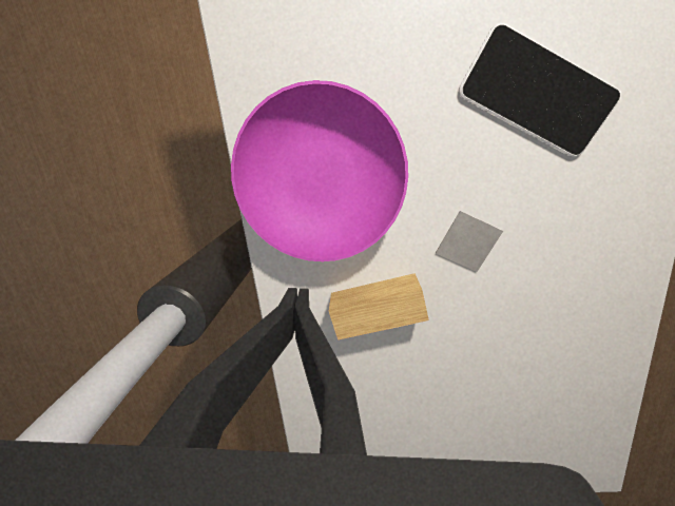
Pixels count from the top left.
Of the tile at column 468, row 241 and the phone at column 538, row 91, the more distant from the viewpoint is the tile.
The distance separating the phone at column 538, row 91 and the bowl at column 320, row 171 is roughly 238 millimeters.
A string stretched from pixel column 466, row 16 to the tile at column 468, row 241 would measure 232 millimeters.
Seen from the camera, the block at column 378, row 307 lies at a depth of 389 millimeters.
